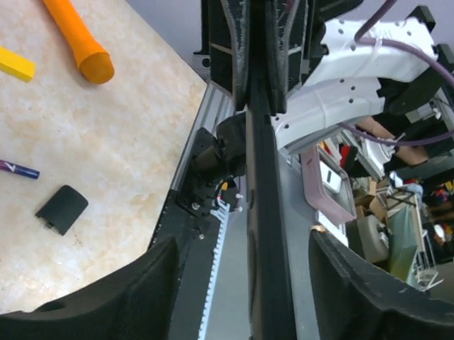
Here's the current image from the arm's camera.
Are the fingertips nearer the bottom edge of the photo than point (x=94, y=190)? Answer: yes
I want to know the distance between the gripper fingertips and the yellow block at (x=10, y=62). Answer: 44.6 cm
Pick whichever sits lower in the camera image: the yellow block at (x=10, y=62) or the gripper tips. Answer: the gripper tips
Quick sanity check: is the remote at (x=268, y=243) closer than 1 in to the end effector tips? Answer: no
